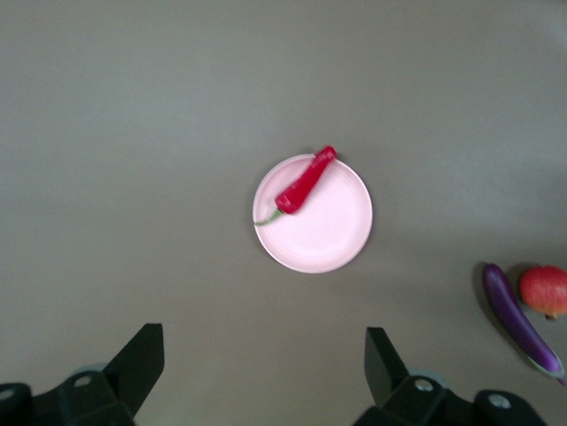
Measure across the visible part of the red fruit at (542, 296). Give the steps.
Real size ≈ 7.5 cm
Opposite edges: (542, 266), (542, 313)
Apparent size = 313 − 266 = 47 px
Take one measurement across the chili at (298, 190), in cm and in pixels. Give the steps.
Real size ≈ 16.5 cm
Opposite edges: (269, 223), (335, 151)
Apparent size = √((335 − 269)² + (223 − 151)²) = 98 px
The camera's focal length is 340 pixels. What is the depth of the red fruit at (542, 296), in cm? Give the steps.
Depth = focal length × real size / apparent size = 340 × 7.5 / 47 = 54.3 cm
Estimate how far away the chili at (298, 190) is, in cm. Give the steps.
Depth = focal length × real size / apparent size = 340 × 16.5 / 98 = 57.2 cm
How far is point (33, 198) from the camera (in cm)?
62.7
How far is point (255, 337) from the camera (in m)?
0.637
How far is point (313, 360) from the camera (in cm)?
63.6
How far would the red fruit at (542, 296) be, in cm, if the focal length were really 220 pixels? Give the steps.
Depth = focal length × real size / apparent size = 220 × 7.5 / 47 = 35.1 cm
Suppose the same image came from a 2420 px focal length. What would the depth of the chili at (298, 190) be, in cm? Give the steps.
Depth = focal length × real size / apparent size = 2420 × 16.5 / 98 = 407.4 cm
